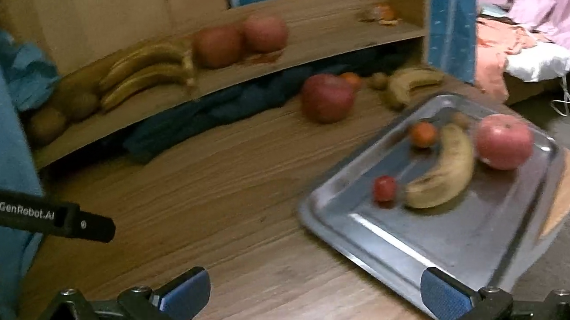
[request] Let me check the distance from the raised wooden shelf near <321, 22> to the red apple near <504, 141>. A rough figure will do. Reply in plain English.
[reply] The raised wooden shelf and the red apple near <504, 141> sit about 372 millimeters from each other.
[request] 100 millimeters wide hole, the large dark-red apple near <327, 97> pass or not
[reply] yep
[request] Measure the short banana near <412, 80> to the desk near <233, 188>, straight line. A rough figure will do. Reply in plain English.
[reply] Going straight from the short banana to the desk covers 297 millimeters.
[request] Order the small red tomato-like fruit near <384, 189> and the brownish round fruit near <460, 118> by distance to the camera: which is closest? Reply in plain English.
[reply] From the camera's viewpoint, the closer of the small red tomato-like fruit near <384, 189> and the brownish round fruit near <460, 118> is the small red tomato-like fruit.
